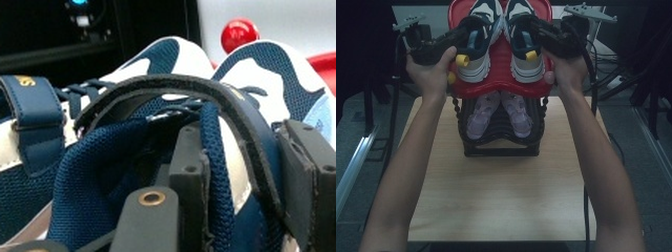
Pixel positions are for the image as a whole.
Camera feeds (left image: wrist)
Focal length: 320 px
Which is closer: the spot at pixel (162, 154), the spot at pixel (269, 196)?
spot at pixel (269, 196)
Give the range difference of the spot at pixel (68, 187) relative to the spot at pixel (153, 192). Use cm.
4.2
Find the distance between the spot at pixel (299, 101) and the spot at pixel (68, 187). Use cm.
10.4
